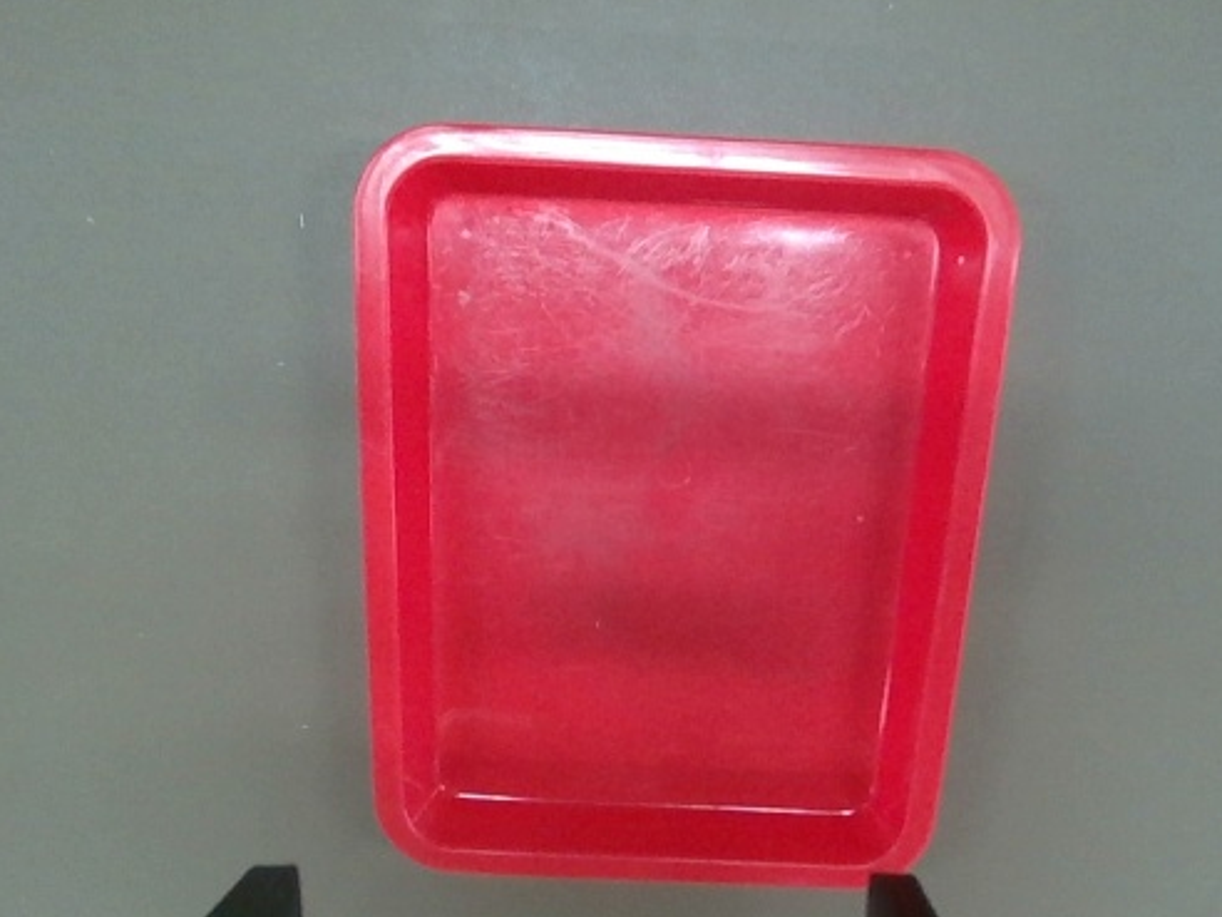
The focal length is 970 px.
Check whether the plain red tray at x=681, y=376 measures more than 340mm from side to side.

No

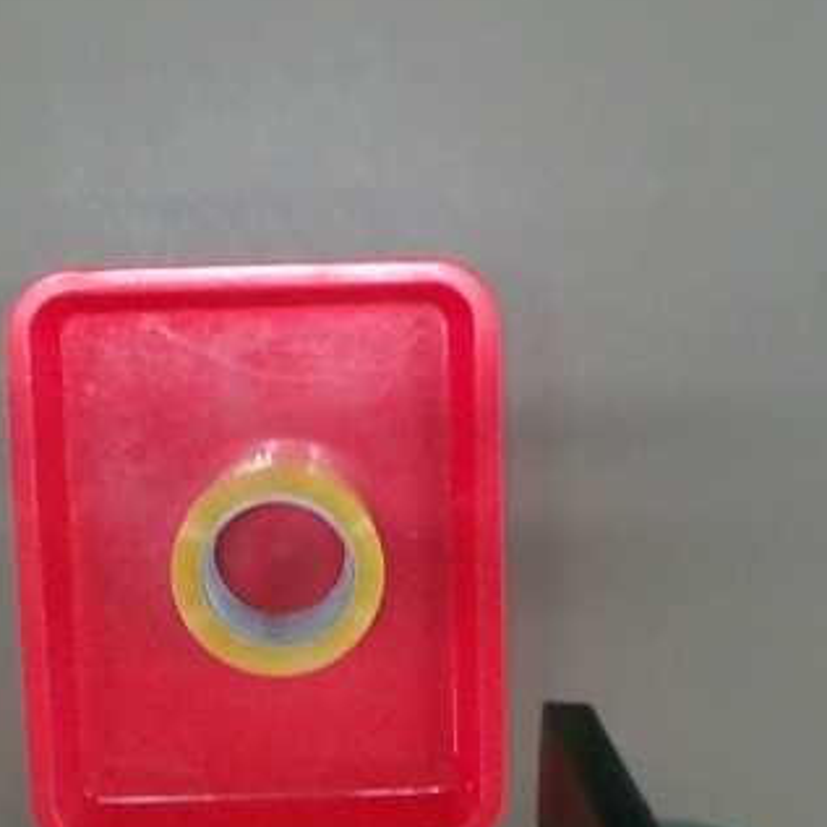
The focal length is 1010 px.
Check whether the tape at x=270, y=643 measures more than 300mm from side to side.

No

